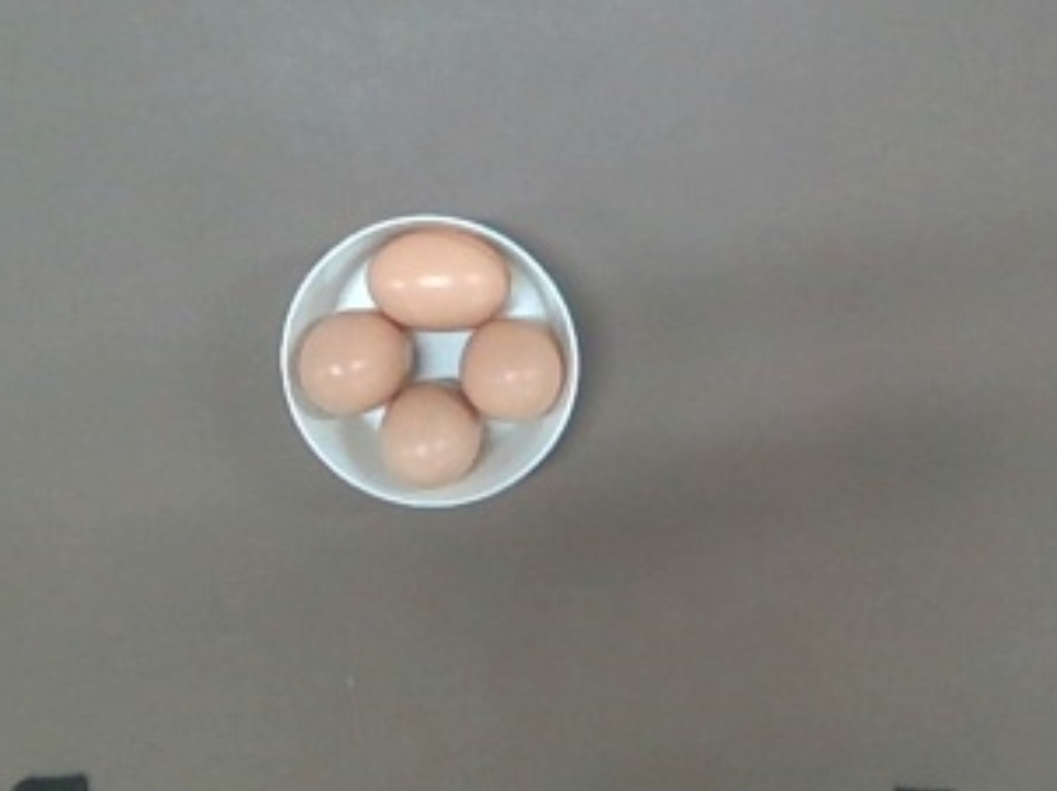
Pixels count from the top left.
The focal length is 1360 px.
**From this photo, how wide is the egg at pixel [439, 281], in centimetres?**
4.0 centimetres.

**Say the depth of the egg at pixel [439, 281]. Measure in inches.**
21.4 inches.

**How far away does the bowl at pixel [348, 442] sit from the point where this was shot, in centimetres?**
55.7 centimetres.

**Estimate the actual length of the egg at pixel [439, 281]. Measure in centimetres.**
5.6 centimetres.

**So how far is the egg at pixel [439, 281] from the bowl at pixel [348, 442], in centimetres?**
7.8 centimetres.

